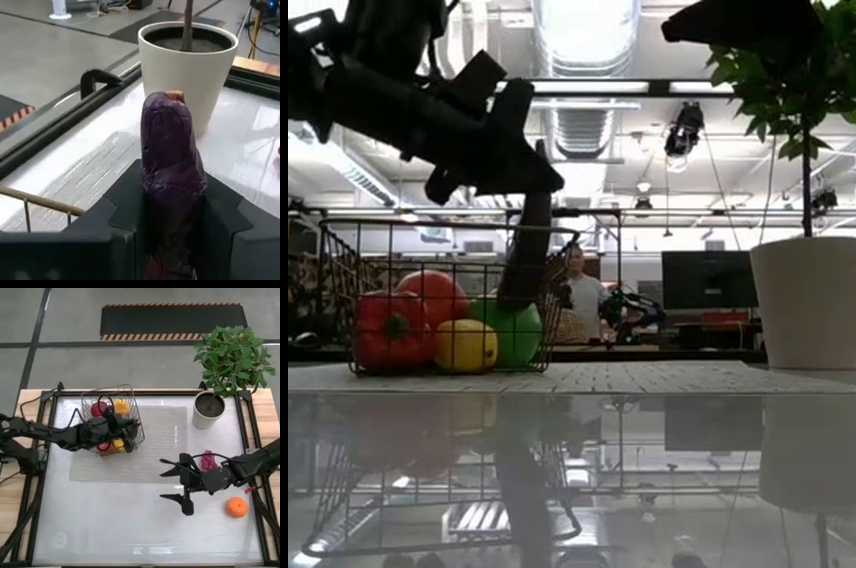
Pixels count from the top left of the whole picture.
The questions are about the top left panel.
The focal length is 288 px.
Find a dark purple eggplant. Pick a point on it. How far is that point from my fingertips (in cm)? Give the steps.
Where the fingertips would meet: pixel (165, 173), depth ≈ 11.0 cm
Dark purple eggplant: pixel (172, 160), depth ≈ 8.1 cm
Forward = object depth - fingertip depth = 8.1 - 11.0 = -2.9 cm
Right of the fingertips ≈ -0.1 cm
Down from the fingertips ≈ -0.9 cm
Straight-line distance = √(forward² + right² + down²) = √((-2.9)² + (-0.1)² + (-0.9)²) = 3.0 cm
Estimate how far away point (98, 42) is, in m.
3.01
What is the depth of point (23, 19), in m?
3.61
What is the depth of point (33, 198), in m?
0.16
